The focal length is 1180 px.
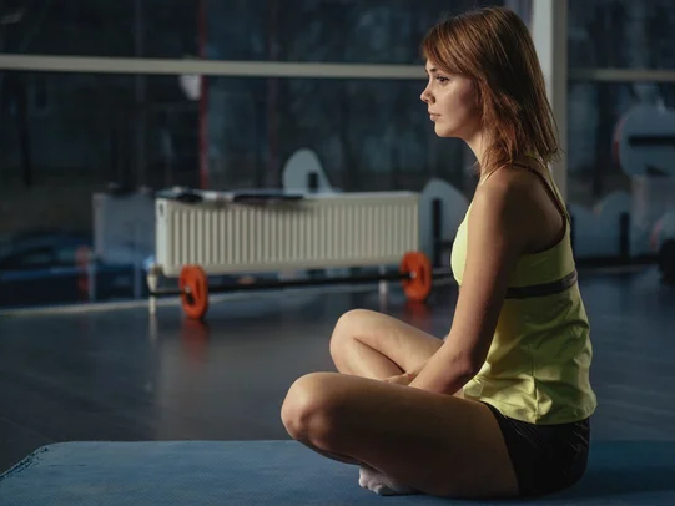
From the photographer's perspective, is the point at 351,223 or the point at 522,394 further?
the point at 351,223

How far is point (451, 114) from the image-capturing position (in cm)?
218

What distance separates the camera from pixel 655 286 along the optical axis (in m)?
6.95

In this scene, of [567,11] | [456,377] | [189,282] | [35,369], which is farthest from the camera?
[567,11]

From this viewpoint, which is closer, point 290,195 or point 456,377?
point 456,377

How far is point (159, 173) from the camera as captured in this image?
6.27 meters

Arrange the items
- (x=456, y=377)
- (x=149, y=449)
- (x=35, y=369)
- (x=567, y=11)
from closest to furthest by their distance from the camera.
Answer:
(x=456, y=377), (x=149, y=449), (x=35, y=369), (x=567, y=11)

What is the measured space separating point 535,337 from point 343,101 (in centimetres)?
476

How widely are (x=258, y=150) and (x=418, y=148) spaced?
1038mm

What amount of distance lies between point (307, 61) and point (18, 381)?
9.87ft

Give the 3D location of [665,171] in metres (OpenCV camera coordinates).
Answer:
(2.17, -0.54, 7.80)

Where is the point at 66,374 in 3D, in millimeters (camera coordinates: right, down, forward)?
(-1008, 453, 4412)

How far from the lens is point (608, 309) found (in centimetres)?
601

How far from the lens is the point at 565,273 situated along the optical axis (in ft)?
7.18

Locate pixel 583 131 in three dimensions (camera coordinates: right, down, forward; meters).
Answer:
(1.57, -0.78, 7.52)

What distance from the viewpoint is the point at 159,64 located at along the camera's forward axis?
6134mm

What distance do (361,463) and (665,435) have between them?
137cm

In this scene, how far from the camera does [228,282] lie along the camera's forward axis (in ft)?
21.6

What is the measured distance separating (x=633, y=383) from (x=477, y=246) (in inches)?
88.7

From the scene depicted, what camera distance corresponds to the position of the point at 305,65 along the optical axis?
21.7ft

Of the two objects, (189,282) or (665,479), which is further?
(189,282)

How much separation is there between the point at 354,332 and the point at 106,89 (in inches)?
151

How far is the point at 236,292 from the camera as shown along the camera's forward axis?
670cm
